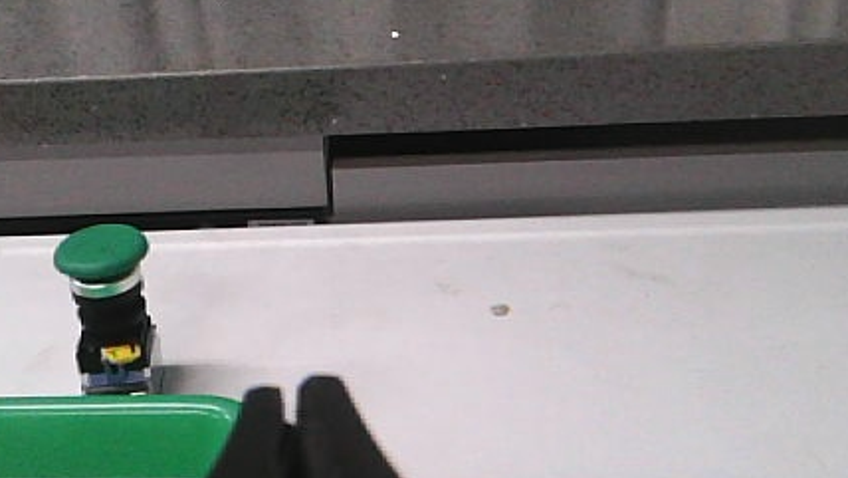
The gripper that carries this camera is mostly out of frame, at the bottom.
- whats the distance gripper tips -> the green button at (106, 308)
No need to be exact.
- 29 centimeters.
